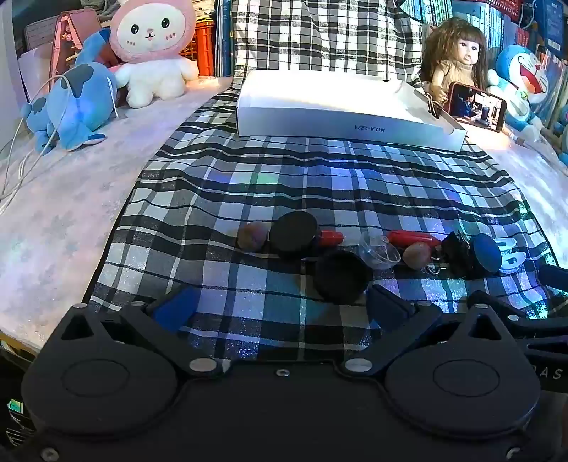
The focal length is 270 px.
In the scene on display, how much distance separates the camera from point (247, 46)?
0.434 meters

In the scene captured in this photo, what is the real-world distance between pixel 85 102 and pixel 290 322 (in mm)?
411

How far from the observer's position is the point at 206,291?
0.500ft

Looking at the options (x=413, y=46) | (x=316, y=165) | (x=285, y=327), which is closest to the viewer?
(x=285, y=327)

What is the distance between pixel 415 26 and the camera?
0.373m

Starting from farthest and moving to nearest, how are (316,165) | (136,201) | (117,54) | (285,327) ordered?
1. (117,54)
2. (316,165)
3. (136,201)
4. (285,327)

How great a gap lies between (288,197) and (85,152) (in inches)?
11.64

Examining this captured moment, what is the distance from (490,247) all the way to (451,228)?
4.2cm

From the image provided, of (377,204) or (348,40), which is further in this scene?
(348,40)

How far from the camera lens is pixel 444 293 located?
0.151 meters

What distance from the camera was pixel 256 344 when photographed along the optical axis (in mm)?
130

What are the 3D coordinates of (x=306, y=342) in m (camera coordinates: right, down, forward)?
(0.013, 0.063, 0.130)

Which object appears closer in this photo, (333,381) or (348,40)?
(333,381)

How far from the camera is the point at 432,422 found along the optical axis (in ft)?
0.118

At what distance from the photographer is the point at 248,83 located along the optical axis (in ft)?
1.243

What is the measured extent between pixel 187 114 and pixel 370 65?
360mm

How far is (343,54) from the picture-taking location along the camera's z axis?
439 millimetres

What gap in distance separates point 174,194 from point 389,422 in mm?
209

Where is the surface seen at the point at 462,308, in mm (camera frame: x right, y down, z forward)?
(121, 57, 142)

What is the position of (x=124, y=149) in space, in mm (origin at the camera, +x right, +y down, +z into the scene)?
(-197, -92, 280)

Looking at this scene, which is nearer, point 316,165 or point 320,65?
point 316,165

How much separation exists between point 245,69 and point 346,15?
0.781 feet

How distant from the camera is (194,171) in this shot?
0.232 meters
